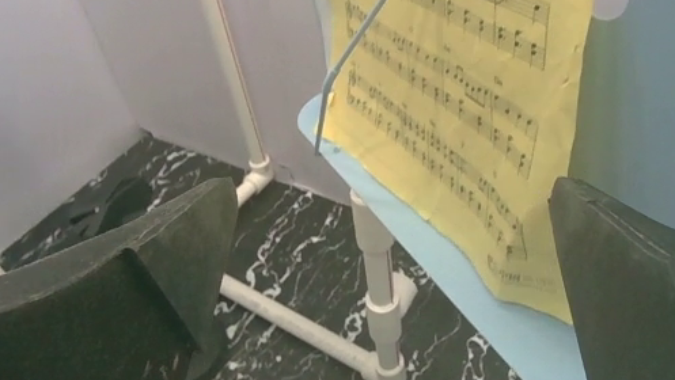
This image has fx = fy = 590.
how far the yellow sheet at (457,87) from gripper fingers
Approx. 0.100 m.
